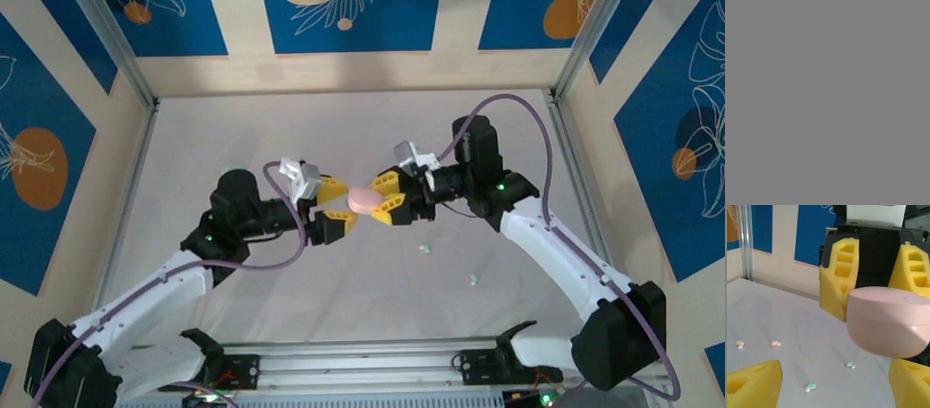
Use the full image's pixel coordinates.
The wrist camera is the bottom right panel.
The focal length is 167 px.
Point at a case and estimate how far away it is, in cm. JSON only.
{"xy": [889, 321], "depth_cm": 7.2}
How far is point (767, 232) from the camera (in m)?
0.724
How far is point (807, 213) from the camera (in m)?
0.650
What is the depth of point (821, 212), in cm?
63.5
